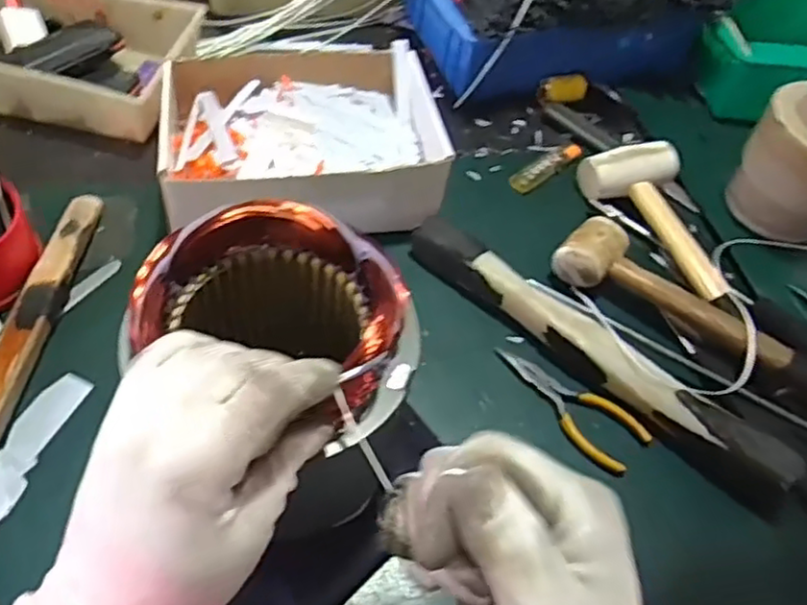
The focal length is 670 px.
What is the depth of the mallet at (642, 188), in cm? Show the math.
Opposite edges: (650, 141), (712, 301)
Actual span across the view ≈ 15.1 cm
Span in the image = √((712 − 650)² + (301 − 141)²) = 172 px
Distance = focal length × actual span / span in the image = 670 × 15.1 / 172 = 58.8 cm
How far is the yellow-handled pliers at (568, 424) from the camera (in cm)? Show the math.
Opposite edges: (498, 349), (651, 444)
Actual span across the view ≈ 13.5 cm
Span in the image = √((651 − 498)² + (444 − 349)²) = 180 px
Distance = focal length × actual span / span in the image = 670 × 13.5 / 180 = 50.2 cm
